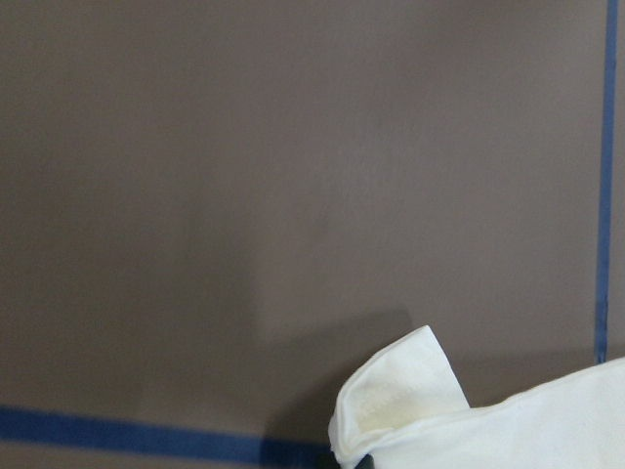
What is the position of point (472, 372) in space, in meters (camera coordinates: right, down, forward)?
(0.076, 0.064, 0.216)

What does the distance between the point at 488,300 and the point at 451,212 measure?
1.87 inches

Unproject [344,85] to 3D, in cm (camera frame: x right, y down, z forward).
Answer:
(1.5, -7.2, 21.6)

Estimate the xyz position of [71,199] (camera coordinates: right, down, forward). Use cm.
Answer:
(-8.8, -1.4, 16.6)

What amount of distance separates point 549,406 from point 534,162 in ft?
0.427

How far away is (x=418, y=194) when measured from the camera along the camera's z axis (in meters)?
0.221

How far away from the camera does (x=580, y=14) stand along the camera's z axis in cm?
29.0

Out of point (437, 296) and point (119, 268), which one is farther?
point (437, 296)

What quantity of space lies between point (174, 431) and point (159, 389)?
0.053ft

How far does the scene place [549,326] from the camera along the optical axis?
0.239 metres

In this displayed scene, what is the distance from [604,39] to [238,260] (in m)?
0.284

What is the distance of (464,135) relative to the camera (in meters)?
0.238

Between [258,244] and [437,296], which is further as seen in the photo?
[437,296]

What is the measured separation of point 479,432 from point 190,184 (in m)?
0.170

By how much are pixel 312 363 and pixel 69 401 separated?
89mm

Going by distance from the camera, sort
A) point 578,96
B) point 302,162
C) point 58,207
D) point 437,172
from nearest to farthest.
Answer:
point 58,207, point 302,162, point 437,172, point 578,96

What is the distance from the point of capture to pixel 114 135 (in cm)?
17.4

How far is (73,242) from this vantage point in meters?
0.163

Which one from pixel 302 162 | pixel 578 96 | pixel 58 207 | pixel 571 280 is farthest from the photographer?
pixel 578 96

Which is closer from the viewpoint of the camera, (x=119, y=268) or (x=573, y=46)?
(x=119, y=268)

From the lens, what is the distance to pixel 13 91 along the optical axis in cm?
16.4

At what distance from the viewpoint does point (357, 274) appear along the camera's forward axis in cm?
20.2

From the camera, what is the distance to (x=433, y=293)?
0.704 feet
